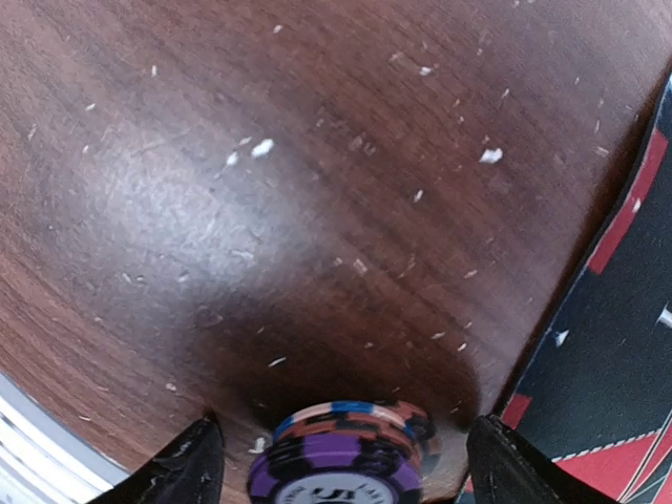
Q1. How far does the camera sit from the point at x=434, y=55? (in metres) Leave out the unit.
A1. 0.067

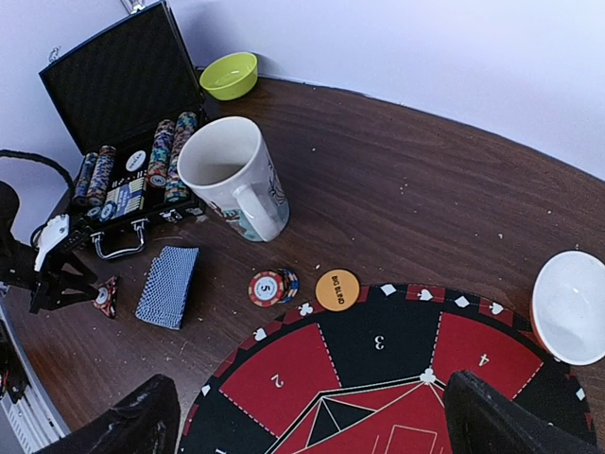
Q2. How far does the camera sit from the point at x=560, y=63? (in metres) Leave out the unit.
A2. 0.265

